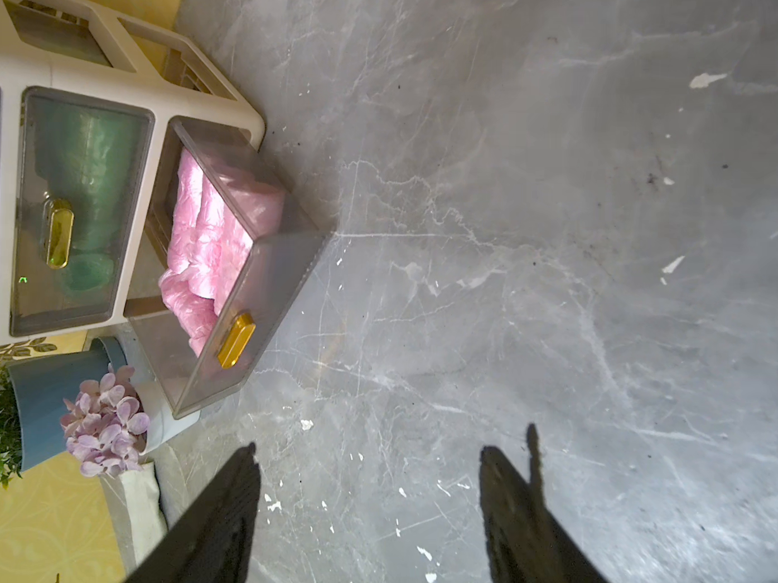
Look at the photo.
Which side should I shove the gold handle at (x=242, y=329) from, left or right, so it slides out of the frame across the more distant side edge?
left
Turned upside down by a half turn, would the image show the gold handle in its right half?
yes
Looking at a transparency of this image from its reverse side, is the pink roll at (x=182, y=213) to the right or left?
right
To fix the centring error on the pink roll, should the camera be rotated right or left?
left
